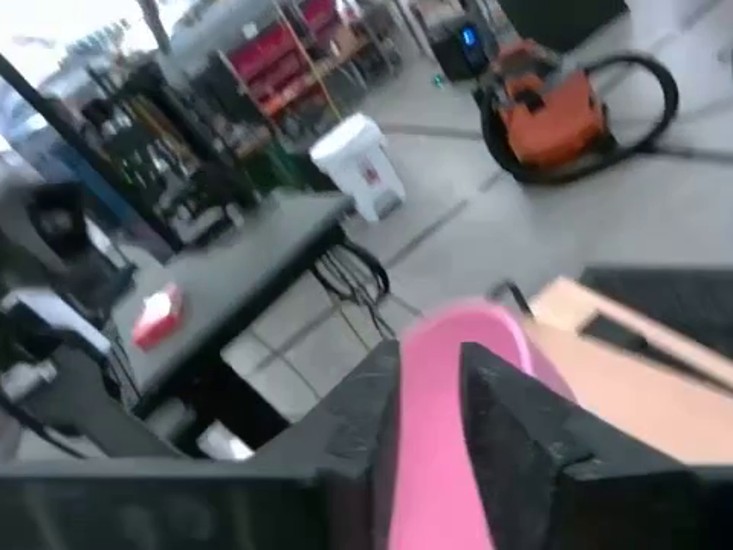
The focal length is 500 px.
closer to camera: point (671, 101) or point (388, 252)? Answer: point (671, 101)
In terms of depth, which comes first from the camera: point (243, 289) or point (614, 87)? Answer: point (243, 289)
From the camera's point of view, is point (716, 437) or point (581, 353) farther away? Answer: point (581, 353)
please estimate depth for point (634, 457)
(Unit: millimetres) Just the number. Answer: 57
Point (614, 87) from point (634, 457), distance (millimetres)? Just the number. Answer: 3200
What's the 3D distance point (388, 252) to point (671, 101) (millimetres)? Just the number. Answer: 1542
